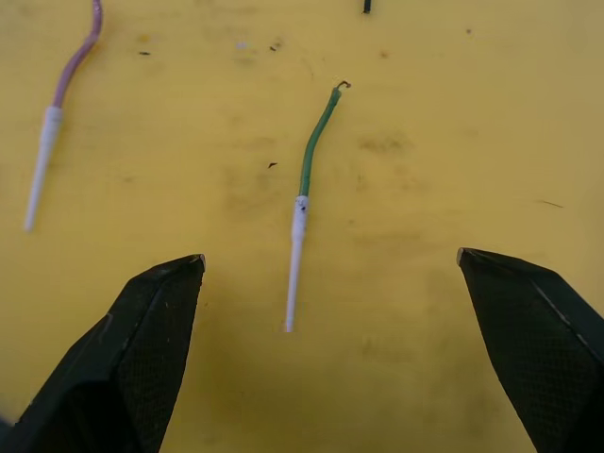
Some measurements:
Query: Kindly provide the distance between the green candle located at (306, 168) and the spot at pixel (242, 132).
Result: 27 millimeters
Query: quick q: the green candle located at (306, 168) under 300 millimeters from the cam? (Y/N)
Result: Y
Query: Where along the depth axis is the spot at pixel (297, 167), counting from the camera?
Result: 128 millimeters
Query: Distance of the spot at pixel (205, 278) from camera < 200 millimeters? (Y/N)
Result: Y
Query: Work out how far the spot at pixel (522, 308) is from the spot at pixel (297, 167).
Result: 80 millimeters
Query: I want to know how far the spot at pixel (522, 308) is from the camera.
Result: 75 millimeters
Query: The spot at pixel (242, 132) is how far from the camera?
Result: 131 millimeters
